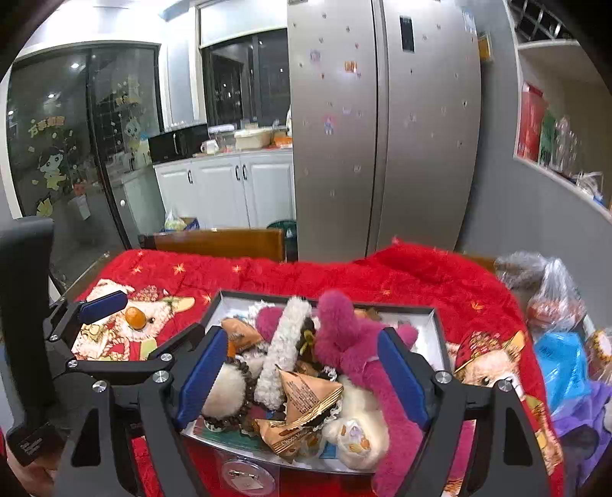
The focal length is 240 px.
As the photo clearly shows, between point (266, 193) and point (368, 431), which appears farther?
point (266, 193)

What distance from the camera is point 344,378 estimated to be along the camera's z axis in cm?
20.4

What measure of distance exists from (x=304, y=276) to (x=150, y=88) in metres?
2.449

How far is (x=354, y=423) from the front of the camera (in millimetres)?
155

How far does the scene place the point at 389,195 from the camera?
1.051m

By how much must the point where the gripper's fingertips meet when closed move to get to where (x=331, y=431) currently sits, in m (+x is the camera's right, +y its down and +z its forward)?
(0.024, 0.103, 0.030)

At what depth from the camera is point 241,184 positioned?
5.298ft

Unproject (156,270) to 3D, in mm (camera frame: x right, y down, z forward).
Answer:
(-315, 13, 442)

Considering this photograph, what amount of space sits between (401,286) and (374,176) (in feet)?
2.652

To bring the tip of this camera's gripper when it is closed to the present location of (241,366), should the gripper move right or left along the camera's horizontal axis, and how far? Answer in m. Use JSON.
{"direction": "left", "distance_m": 0.059}

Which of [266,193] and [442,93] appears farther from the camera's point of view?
[266,193]

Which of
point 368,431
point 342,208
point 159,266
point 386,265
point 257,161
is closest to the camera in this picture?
point 368,431

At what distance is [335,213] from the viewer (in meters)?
1.182

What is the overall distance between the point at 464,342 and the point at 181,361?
13.34 inches

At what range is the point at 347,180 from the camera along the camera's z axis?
1.065 metres

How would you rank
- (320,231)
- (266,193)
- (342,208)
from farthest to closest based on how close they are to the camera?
(266,193)
(320,231)
(342,208)

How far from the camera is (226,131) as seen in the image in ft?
5.524

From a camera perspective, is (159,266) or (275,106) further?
(275,106)

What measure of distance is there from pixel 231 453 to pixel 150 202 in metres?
2.360

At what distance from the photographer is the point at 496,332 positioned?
0.847 ft

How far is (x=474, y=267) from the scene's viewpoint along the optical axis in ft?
1.249

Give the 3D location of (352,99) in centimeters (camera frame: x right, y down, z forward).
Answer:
(22.4, -71.8, 82.2)

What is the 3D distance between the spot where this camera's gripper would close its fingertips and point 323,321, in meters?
0.059

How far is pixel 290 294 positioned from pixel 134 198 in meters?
2.095

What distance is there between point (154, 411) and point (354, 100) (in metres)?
1.118

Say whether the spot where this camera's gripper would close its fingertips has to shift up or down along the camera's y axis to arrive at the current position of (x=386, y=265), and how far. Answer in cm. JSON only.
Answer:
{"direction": "up", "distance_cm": 3.5}

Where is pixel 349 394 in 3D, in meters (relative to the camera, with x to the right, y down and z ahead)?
(0.043, 0.118, 0.187)
